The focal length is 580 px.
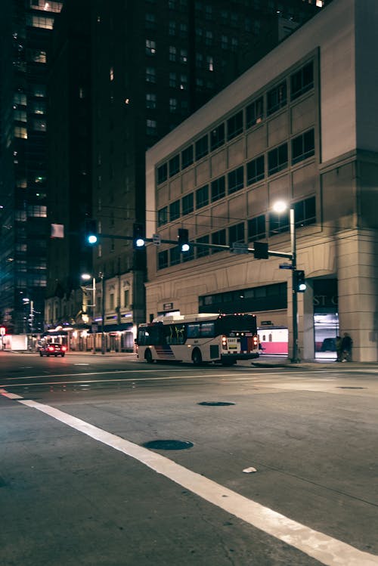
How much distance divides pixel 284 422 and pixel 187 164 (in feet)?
167

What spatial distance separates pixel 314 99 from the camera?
132 ft

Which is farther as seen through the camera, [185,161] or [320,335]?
[185,161]

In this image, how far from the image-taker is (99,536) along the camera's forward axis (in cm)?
475

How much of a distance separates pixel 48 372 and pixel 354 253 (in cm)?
1975

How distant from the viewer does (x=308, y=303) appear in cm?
4038

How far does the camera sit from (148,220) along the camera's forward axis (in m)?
67.4

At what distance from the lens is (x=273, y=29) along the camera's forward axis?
5059 cm

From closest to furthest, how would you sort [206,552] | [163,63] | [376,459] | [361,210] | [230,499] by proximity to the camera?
[206,552]
[230,499]
[376,459]
[361,210]
[163,63]

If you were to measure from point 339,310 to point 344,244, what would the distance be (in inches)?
168

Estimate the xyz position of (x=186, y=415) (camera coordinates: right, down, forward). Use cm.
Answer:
(-5, 265, 1162)

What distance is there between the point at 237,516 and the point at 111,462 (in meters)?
2.64

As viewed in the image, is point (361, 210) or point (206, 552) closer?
point (206, 552)

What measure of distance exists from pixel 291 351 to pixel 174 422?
1213 inches

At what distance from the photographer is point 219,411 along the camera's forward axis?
40.2 ft

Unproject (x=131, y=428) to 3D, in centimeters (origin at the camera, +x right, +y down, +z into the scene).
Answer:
(-100, 251, 1010)

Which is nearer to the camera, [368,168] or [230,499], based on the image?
[230,499]

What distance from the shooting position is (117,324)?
2960 inches

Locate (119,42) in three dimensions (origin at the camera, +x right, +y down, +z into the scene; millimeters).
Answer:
(-9495, -32643, 79250)

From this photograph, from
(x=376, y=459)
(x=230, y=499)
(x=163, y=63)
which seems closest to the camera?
(x=230, y=499)

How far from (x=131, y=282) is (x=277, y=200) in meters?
30.2

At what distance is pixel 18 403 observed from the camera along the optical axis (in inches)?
555

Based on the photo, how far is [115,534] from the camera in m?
4.80
